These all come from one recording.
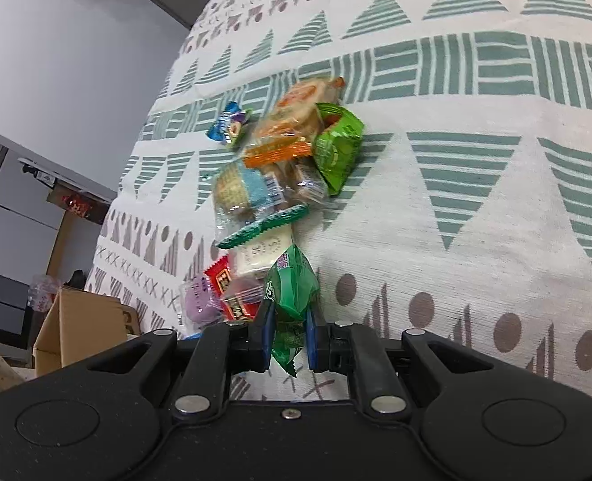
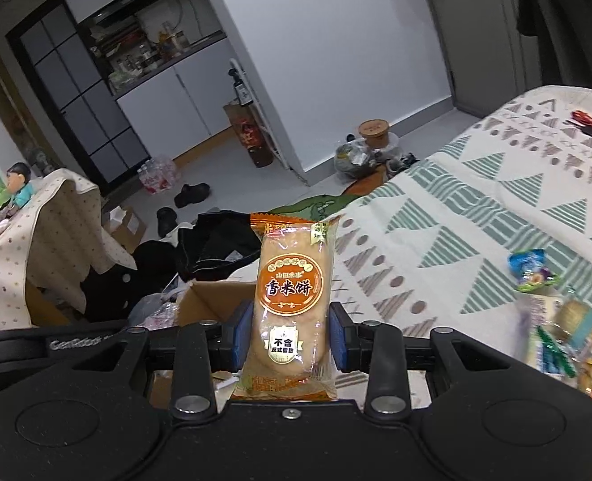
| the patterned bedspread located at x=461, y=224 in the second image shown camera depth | 0.395 m. |
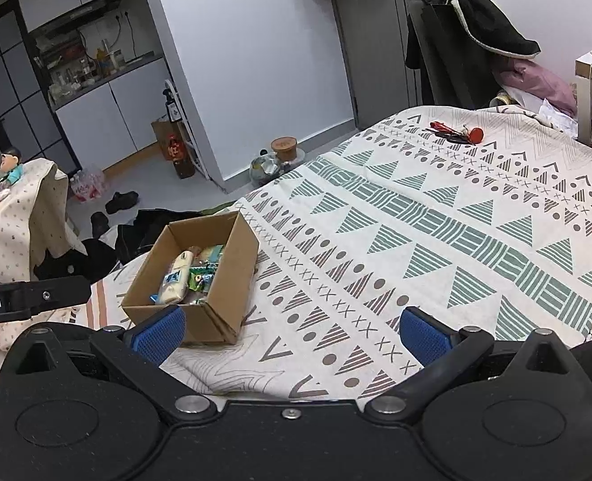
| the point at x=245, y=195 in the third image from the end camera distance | 0.211 m. |
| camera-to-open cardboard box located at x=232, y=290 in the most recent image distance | 0.455 m. |
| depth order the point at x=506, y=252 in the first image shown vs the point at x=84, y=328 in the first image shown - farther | The point at x=84, y=328 in the first image shown. |
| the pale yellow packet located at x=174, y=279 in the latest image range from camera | 0.486 m. |
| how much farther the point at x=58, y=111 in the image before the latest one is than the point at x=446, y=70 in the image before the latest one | 0.805 m. |
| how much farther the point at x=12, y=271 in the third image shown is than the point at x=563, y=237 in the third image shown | 0.066 m. |
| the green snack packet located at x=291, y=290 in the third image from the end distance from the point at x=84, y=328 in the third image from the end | 0.256 m. |
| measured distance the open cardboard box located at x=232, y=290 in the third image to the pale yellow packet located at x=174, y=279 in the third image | 0.102 m. |
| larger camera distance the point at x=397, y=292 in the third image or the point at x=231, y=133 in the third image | The point at x=231, y=133 in the third image. |
